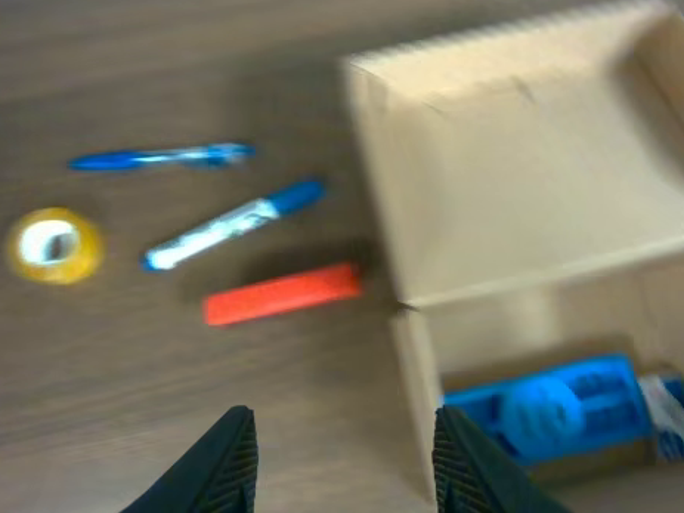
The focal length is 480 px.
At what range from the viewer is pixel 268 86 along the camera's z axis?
389 mm

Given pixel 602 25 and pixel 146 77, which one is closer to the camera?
pixel 602 25

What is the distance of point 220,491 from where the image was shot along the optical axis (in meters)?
0.070

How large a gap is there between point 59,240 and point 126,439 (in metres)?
0.154

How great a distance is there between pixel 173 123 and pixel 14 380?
0.740ft

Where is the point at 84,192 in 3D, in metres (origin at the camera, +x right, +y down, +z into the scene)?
(-0.200, -0.050, 0.376)

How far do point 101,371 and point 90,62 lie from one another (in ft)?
0.822

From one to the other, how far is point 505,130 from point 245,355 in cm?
23.3

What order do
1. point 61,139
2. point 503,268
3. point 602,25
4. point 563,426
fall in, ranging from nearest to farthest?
point 503,268
point 602,25
point 563,426
point 61,139

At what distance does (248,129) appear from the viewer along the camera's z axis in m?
0.383

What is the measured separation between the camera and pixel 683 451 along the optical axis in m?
0.312

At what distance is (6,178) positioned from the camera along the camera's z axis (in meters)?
0.381

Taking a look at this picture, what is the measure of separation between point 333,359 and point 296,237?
0.313 ft

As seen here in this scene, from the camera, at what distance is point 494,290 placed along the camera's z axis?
0.254 m

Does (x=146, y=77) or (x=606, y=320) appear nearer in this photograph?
(x=606, y=320)

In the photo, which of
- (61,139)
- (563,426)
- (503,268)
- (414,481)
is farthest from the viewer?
(61,139)

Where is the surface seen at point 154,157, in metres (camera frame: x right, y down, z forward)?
(-0.145, -0.076, 0.373)

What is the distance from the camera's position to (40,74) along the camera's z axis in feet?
1.304

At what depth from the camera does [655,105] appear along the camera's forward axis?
29.1 cm

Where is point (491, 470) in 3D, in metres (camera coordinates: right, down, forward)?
(0.021, 0.030, 0.066)

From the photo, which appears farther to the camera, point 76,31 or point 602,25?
point 76,31

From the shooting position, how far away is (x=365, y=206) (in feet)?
1.208

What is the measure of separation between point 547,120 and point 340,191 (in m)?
0.153
